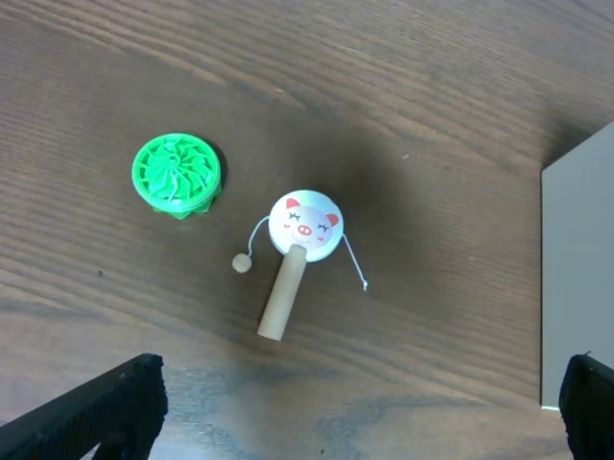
the green round toy at (177, 165) offset from the gripper tips along pointing direction = 17.3 cm
distance, fingertips to the pig-faced rattle drum at (305, 217) = 19.1 cm
left/right shift for the green round toy at (177, 165) = left: 10.9 cm
